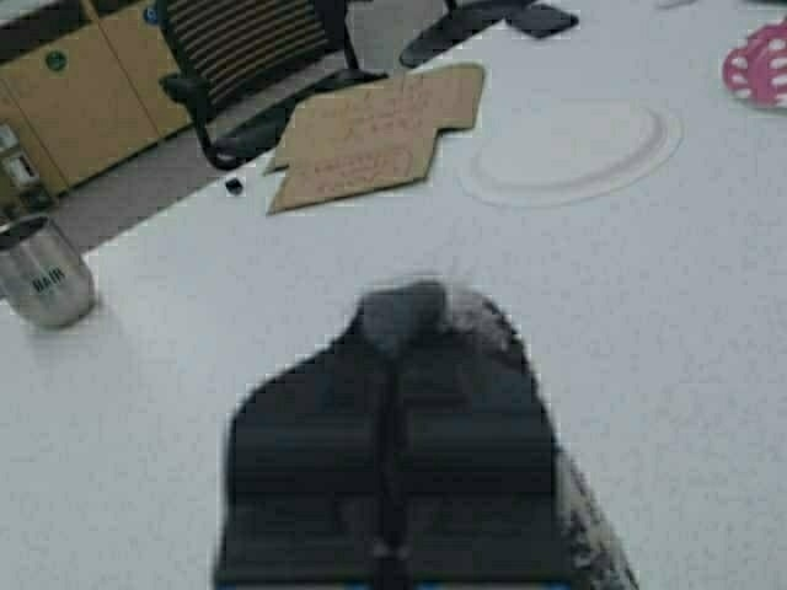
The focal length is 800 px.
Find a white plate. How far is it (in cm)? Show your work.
Position in the image: (569, 153)
Edge pixels: (461, 173), (680, 132)
Apparent size = sqrt((680 - 461)^2 + (173 - 132)^2) = 223 px
Physical size: about 20.4 cm
Depth = focal length * physical size / apparent size = 800 * 20.4 / 223 = 73.2 cm
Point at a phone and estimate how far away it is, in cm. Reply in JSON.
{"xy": [539, 21], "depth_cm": 103.8}
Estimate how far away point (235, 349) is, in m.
0.64
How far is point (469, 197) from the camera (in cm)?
72.7
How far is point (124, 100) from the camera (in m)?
3.50
